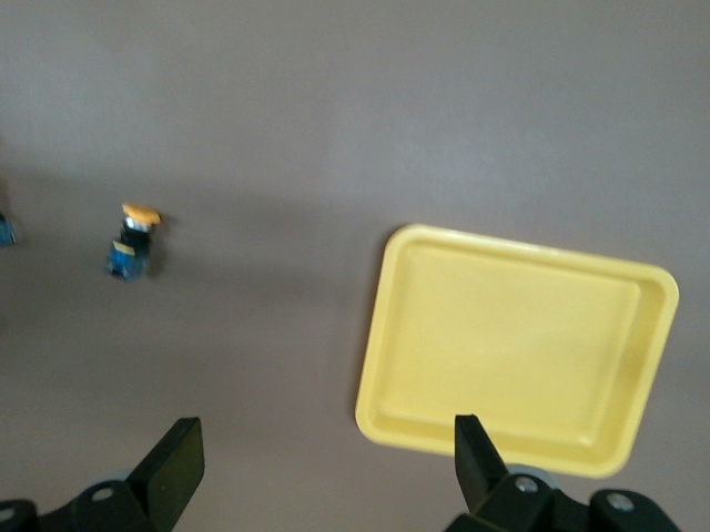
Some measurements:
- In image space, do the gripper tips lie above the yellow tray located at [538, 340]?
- No.
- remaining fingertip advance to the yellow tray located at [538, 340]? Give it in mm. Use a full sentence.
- The axial distance from the jaws to the yellow tray is 342 millimeters.
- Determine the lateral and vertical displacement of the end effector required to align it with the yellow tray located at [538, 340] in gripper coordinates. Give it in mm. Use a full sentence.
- To line the gripper up with the yellow tray located at [538, 340] in its own frame, it should move 231 millimeters to the right and 68 millimeters down.
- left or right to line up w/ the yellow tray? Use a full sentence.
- Relative to the end effector, the yellow tray falls on the right.
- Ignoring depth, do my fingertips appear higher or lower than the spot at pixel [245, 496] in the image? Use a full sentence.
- In the image, the fingertips appear higher than the spot at pixel [245, 496].
